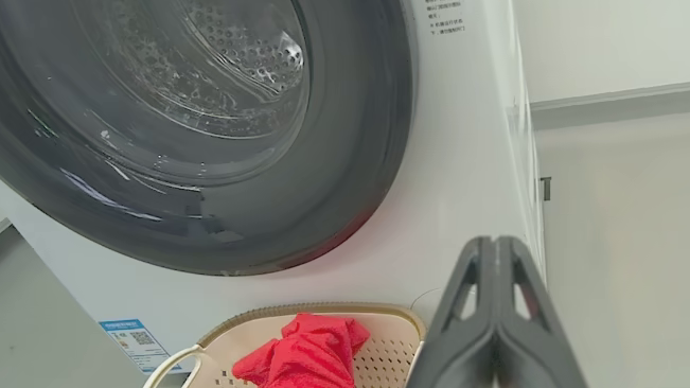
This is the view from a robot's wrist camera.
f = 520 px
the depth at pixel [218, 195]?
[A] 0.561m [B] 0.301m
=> A
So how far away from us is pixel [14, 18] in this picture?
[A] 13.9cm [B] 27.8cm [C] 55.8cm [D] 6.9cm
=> C
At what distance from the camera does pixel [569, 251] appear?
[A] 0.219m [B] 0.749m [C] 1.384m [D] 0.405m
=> B
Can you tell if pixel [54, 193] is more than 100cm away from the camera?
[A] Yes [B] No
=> B
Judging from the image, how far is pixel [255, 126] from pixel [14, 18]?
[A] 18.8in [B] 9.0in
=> B
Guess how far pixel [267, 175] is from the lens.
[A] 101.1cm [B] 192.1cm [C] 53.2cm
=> C
